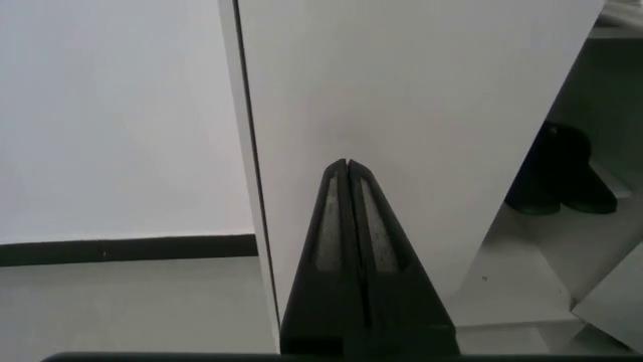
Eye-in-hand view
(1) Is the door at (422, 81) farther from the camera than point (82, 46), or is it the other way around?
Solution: Point (82, 46).
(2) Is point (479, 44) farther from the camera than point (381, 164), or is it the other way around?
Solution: Point (381, 164).
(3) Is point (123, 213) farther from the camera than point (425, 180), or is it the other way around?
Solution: Point (123, 213).
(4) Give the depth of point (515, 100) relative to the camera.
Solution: 10.2 in.
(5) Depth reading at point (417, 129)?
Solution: 10.4 in.
